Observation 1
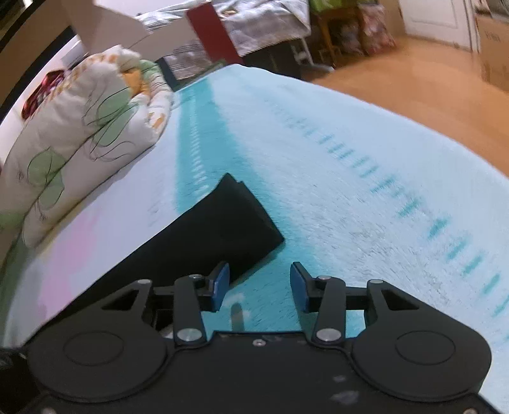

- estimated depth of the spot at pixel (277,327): 14 cm
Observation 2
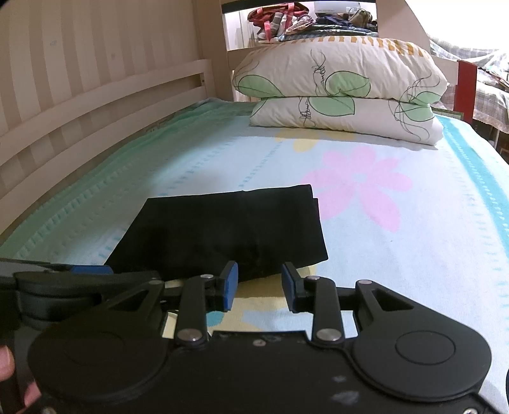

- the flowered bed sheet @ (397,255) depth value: 29 cm
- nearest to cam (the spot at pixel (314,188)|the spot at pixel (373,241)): The spot at pixel (373,241)
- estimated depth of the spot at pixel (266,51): 64 cm
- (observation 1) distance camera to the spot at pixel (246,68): 65 cm
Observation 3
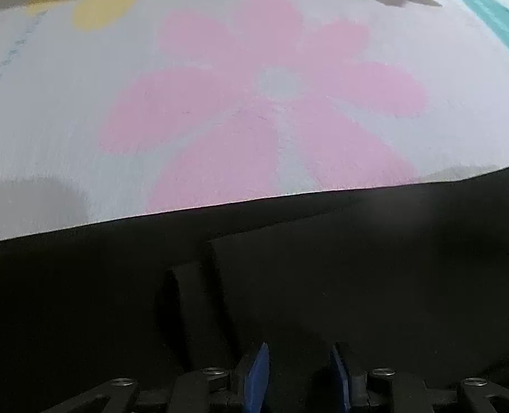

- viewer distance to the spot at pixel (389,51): 34 cm
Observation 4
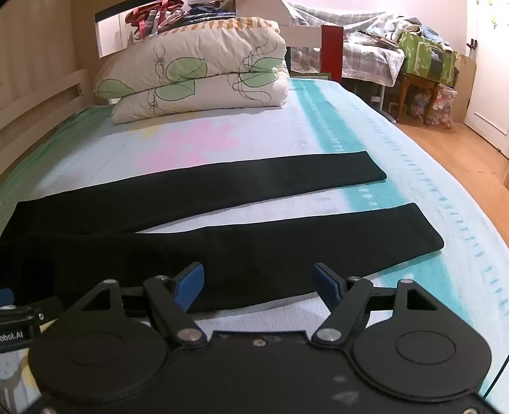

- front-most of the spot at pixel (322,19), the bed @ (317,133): The bed @ (317,133)
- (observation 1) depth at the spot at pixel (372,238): 15 cm
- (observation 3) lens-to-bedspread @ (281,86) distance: 28 cm
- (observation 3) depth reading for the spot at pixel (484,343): 15 cm
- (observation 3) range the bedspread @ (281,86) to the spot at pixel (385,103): 7 cm
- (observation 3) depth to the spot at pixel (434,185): 21 cm
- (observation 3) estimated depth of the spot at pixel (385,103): 28 cm
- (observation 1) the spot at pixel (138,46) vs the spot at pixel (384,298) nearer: The spot at pixel (384,298)
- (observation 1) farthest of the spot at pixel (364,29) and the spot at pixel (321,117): The spot at pixel (364,29)
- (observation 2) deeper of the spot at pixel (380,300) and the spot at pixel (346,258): The spot at pixel (346,258)
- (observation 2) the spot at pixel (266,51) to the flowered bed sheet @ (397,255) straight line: 70 cm
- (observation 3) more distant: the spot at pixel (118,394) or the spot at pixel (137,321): The spot at pixel (137,321)
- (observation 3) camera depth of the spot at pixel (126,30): 32 cm
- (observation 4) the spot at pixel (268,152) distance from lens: 45 cm
